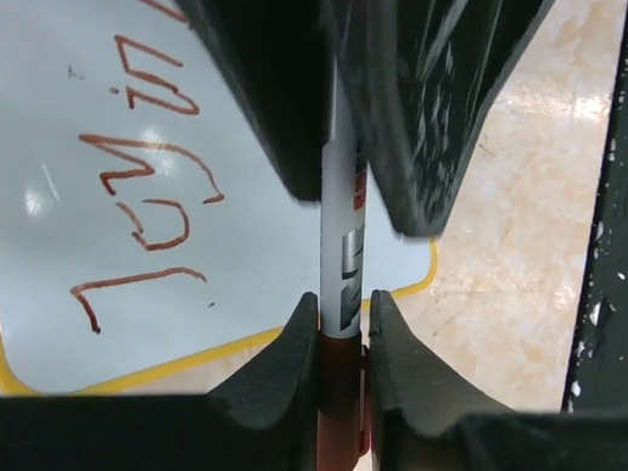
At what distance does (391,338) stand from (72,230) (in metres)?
0.169

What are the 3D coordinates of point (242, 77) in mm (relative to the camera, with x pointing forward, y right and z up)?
(99, -13, 30)

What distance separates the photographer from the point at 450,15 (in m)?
0.083

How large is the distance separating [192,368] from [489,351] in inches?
9.94

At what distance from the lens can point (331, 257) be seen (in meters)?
0.121

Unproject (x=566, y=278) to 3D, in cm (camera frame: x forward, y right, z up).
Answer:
(40.2, 20.0, -3.4)

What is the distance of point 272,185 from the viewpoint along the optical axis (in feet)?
0.964

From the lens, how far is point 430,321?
16.20 inches

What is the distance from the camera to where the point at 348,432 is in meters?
0.126

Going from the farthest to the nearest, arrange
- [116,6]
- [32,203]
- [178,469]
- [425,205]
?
[116,6] → [32,203] → [425,205] → [178,469]

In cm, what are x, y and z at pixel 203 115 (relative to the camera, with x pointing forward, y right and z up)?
(27.4, -5.6, 6.2)

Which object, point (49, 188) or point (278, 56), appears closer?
point (278, 56)

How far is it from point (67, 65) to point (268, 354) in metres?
0.193

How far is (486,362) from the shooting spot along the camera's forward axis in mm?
407

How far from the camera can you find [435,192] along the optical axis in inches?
3.92

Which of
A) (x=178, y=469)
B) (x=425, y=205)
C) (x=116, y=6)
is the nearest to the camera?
(x=178, y=469)

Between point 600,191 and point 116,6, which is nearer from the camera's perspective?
point 116,6

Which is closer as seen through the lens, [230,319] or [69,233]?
[69,233]

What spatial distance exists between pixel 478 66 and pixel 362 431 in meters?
0.089

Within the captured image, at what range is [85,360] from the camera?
0.220m

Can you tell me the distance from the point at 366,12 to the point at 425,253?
1.037 ft

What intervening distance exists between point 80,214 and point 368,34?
18.9 centimetres

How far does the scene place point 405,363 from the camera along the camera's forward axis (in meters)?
0.092
